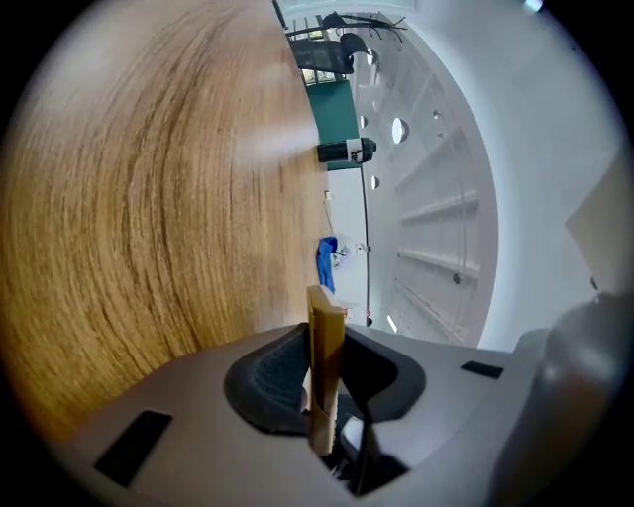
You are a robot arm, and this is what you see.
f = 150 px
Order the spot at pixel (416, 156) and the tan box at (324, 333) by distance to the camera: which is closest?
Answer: tan box at (324, 333)
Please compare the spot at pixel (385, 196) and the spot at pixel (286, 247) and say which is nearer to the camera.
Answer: spot at pixel (286, 247)
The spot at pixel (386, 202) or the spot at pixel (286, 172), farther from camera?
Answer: spot at pixel (386, 202)
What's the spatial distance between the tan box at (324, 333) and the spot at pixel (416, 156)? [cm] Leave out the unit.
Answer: 525.9
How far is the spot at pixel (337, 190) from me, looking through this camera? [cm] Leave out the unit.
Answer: 85.1
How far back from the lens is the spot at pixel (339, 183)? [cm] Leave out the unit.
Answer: 84.4
